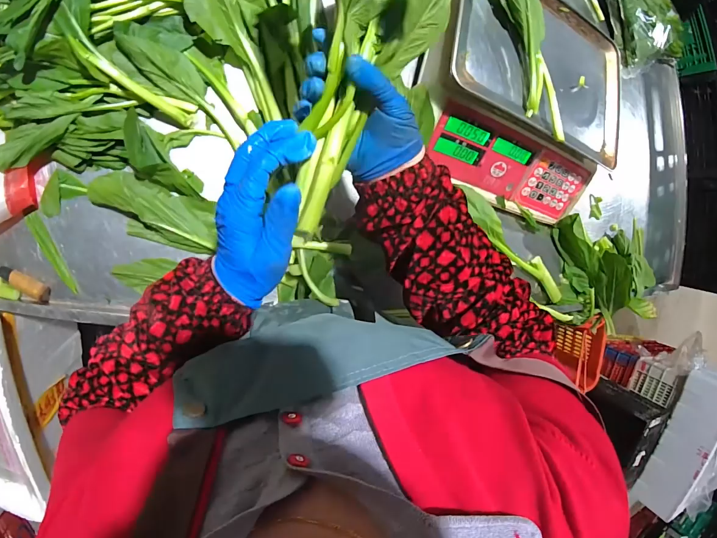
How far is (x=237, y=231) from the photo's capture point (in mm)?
260

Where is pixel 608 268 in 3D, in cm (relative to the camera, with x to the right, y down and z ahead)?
(43.1, 1.2, 53.7)

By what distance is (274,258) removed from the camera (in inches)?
10.58

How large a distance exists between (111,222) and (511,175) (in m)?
0.535

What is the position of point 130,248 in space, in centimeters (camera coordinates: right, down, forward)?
(-28.2, -1.9, 40.4)

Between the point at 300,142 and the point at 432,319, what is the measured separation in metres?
0.212

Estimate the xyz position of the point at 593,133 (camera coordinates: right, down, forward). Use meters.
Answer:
(0.351, -0.181, 0.443)

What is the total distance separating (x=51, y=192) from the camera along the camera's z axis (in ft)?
1.153

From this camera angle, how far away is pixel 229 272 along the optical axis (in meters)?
0.278

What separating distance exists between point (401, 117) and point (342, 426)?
222mm

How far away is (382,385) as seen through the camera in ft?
0.754

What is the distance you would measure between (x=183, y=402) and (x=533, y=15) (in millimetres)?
540

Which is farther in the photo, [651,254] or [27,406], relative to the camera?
[651,254]

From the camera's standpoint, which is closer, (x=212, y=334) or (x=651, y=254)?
(x=212, y=334)

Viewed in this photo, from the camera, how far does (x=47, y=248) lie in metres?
0.366

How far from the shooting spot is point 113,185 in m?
0.351

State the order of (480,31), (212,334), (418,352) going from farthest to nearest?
(480,31)
(212,334)
(418,352)

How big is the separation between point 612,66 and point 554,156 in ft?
0.683

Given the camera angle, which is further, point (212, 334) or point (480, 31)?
point (480, 31)

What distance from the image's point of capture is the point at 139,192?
0.366 m

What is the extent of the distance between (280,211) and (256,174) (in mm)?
34

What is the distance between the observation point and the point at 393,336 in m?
0.267

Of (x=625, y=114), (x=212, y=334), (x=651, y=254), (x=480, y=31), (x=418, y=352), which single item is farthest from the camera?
(x=651, y=254)
